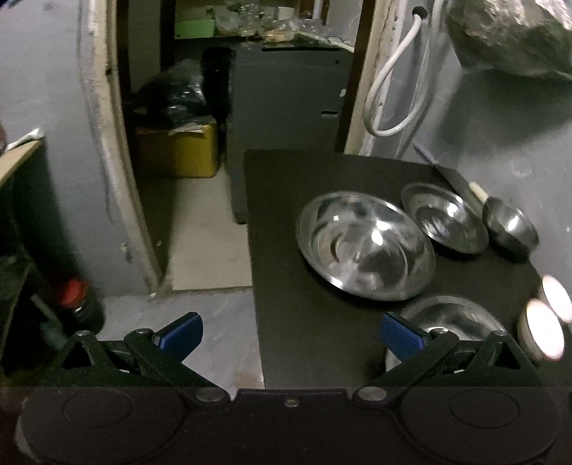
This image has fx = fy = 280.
The camera is separated from the spot at (479, 144) by 47.4 cm.
Of the spot at (358, 380) and the spot at (116, 95), the camera is closer to the spot at (358, 380).
Of the pair the spot at (105, 216) and the spot at (232, 367), the one farther out is the spot at (232, 367).
The depth of the spot at (454, 46) is 33.9 cm.
The image puts the spot at (326, 350) at a depth of 23.0 cm.
